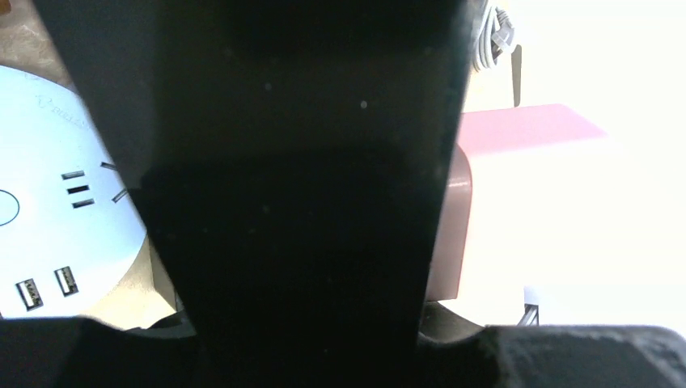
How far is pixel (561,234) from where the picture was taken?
7.6 centimetres
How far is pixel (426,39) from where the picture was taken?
3.4 centimetres
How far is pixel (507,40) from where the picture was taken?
43.1 centimetres
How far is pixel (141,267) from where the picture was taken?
19.4 centimetres
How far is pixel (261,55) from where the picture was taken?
3.3 centimetres
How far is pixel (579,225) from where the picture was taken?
7.5 centimetres
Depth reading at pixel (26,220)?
13.7 centimetres
